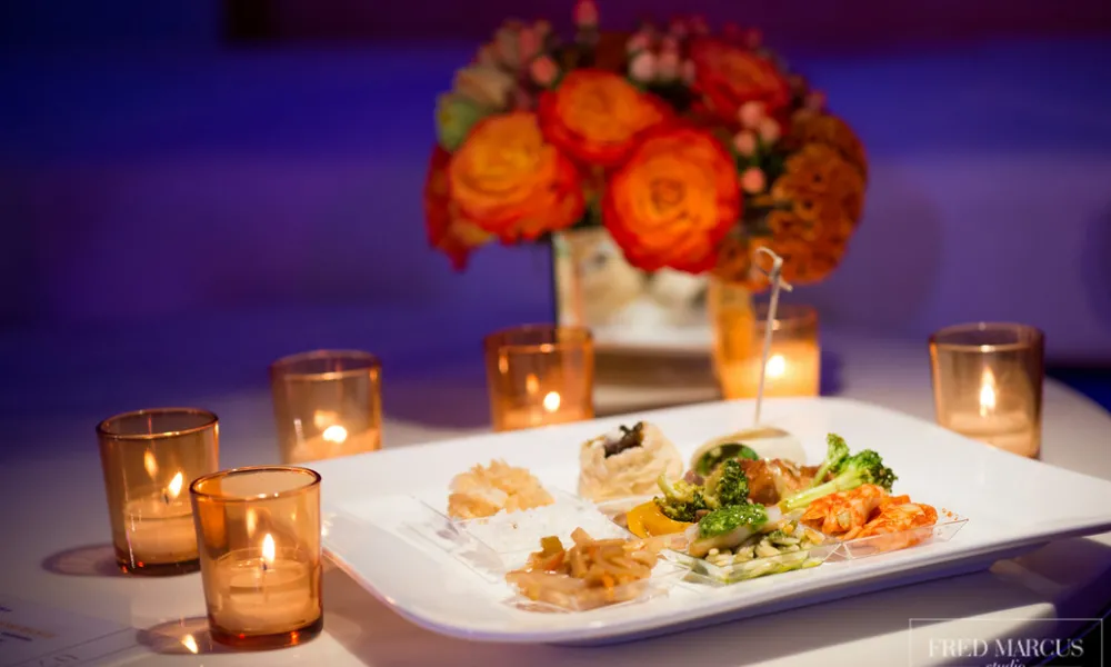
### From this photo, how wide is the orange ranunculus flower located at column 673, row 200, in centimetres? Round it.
6cm.

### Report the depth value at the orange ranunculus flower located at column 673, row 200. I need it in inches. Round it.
41in.

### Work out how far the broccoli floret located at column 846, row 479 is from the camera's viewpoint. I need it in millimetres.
855mm.

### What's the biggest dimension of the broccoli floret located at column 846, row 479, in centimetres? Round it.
4cm.

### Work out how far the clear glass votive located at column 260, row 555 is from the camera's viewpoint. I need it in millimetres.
767mm.

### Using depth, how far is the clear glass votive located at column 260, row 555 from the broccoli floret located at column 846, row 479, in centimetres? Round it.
24cm.

